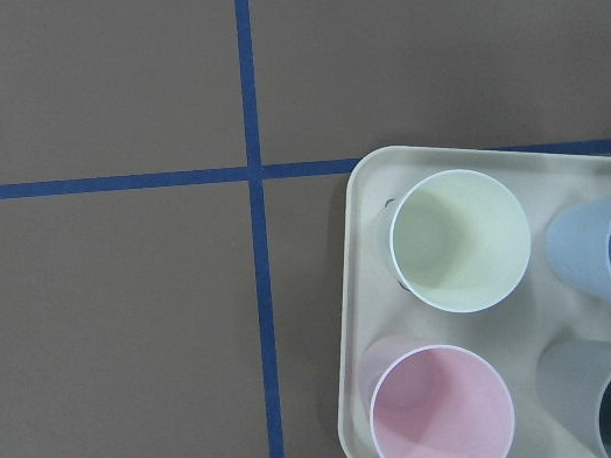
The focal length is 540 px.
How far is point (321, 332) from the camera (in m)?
0.370
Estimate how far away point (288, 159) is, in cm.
38.1
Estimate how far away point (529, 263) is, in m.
0.368
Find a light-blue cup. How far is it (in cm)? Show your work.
Pixel: (578, 235)
Opposite edges: (578, 205), (578, 289)
Apparent size = 289 - 205 = 84 px
Physical size ≈ 5.2 cm
Depth = focal length · physical size / apparent size = 540 · 5.2 / 84 = 33.4 cm
